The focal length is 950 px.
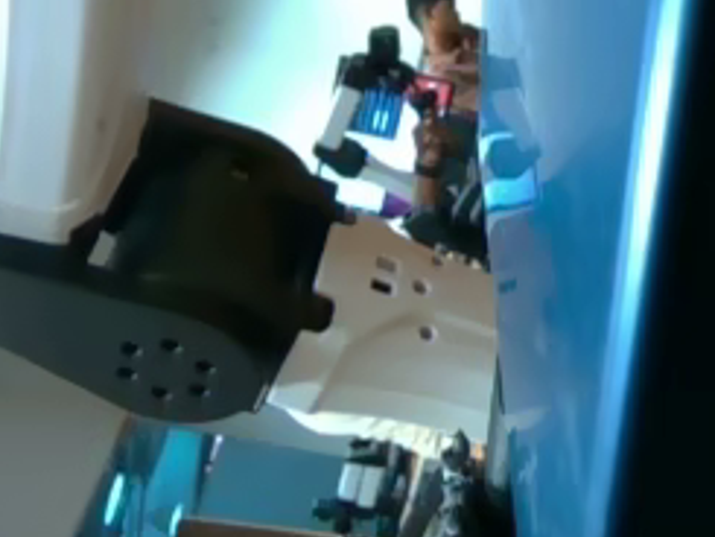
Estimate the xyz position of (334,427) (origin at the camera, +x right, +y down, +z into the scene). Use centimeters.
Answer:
(-0.7, 5.9, 37.3)

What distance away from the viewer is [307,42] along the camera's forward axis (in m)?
3.664

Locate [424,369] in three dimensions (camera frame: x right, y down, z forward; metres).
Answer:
(0.025, 0.036, 0.348)

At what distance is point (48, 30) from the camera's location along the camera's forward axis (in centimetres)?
25.3

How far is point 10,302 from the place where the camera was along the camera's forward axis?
1.046ft

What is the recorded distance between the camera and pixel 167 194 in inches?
13.26

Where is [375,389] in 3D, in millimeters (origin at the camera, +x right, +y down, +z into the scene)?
(8, 42, 349)

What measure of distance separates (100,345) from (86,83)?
0.314ft

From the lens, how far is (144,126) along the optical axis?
1.072 ft

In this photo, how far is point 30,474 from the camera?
4.775m

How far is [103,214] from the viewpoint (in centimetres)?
32.0

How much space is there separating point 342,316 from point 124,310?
71mm

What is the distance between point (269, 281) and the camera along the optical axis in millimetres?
333

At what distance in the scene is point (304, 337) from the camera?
33.6 centimetres
